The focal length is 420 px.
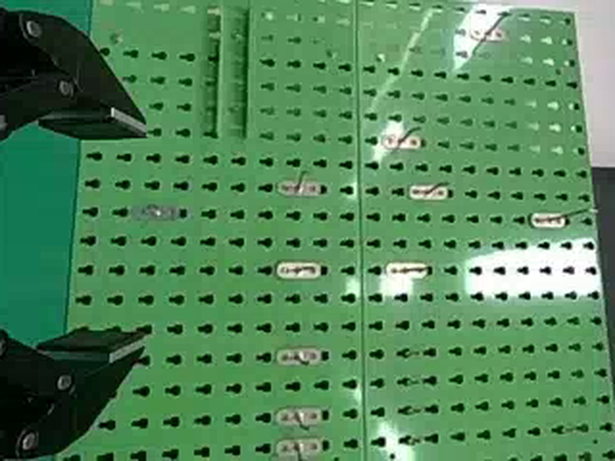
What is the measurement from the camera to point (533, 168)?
91.9 cm

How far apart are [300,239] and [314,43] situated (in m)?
0.431

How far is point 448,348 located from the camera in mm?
832

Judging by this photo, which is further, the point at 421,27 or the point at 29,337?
the point at 421,27

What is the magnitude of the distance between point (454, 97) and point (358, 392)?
67.1 centimetres

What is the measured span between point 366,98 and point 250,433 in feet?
2.351

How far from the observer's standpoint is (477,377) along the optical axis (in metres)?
0.834

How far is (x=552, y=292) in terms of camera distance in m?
0.877

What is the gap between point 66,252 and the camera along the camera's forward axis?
787mm

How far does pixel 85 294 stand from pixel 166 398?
9.55 inches

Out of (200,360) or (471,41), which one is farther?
(471,41)

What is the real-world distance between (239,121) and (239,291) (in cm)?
34.6

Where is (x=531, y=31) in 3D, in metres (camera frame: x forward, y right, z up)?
(0.967, 0.535, 0.475)

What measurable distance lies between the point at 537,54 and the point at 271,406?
982 mm

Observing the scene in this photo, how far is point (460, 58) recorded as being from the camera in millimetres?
937

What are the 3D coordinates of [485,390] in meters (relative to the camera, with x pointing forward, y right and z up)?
(0.829, 0.364, -0.328)

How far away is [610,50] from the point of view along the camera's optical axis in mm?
1127

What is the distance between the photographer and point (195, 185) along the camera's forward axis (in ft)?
2.733

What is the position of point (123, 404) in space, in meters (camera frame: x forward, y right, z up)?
(0.754, -0.331, -0.314)

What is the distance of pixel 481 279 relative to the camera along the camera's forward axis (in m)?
0.863

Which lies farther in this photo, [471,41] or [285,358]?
[471,41]
